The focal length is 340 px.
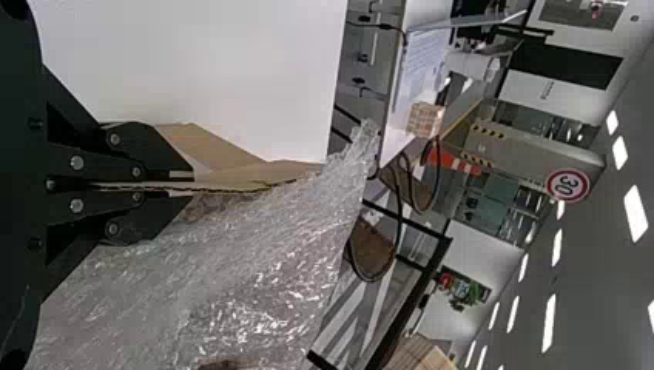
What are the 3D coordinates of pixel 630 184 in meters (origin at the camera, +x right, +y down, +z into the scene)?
(4.503, 0.007, 4.920)

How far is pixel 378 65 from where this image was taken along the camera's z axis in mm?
2460

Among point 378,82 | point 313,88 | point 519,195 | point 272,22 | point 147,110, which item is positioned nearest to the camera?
point 147,110

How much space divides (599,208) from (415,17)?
6584 mm

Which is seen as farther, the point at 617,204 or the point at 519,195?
the point at 519,195

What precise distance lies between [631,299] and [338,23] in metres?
4.745

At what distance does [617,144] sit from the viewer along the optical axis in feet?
20.667

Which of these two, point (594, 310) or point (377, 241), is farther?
point (594, 310)

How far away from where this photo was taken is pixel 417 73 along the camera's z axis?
1.059 meters

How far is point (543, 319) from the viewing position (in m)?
5.659

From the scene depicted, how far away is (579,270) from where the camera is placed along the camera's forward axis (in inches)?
206.53

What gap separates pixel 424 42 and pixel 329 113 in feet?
2.178

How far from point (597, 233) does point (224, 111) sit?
6630 millimetres

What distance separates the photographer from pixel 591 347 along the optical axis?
12.741 feet

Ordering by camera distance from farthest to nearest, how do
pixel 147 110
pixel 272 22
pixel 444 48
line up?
pixel 444 48
pixel 272 22
pixel 147 110

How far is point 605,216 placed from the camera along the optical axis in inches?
207.45

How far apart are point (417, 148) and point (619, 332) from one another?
2962mm

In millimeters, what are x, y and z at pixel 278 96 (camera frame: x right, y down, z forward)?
(-59, -105, 402)

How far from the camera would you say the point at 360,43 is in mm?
2115

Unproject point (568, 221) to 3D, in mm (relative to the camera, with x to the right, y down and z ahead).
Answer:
(5197, 811, 7136)

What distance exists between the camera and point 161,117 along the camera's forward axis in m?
0.289

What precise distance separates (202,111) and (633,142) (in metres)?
7.442
